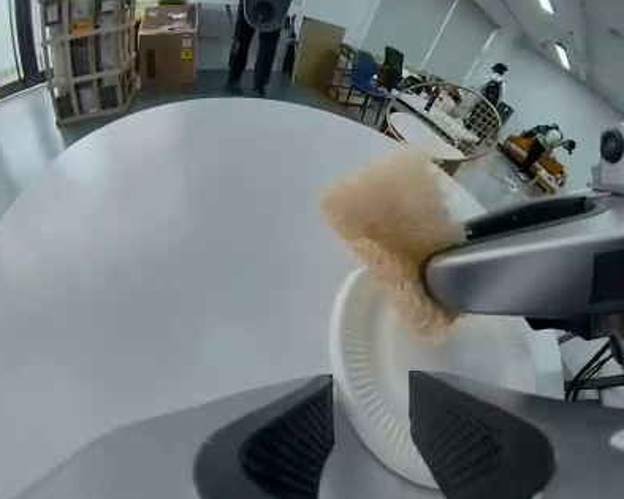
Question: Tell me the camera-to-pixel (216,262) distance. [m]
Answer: That's 0.151 m.

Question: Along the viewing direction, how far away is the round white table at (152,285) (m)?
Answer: Depth: 0.131 m.

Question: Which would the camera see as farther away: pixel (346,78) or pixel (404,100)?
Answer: Farther: pixel (346,78)

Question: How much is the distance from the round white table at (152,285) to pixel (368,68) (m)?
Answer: Estimated: 3.615 m.

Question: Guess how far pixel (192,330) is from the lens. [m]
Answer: Depth: 0.123 m.

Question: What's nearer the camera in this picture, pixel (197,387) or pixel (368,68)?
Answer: Pretty sure it's pixel (197,387).

